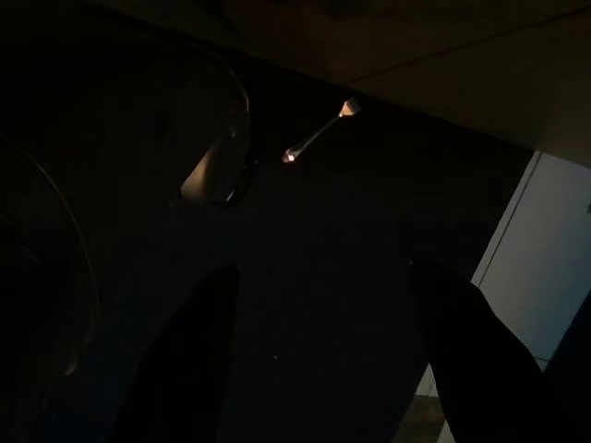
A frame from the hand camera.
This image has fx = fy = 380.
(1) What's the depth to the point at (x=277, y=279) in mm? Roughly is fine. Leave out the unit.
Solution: 661
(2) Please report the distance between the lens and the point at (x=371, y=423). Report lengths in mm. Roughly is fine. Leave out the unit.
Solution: 766
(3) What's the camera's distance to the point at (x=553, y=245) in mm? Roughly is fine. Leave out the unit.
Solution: 703
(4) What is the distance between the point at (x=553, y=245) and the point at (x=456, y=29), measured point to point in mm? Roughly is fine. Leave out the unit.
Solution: 645
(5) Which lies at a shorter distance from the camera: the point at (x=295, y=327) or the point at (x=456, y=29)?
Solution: point at (x=456, y=29)
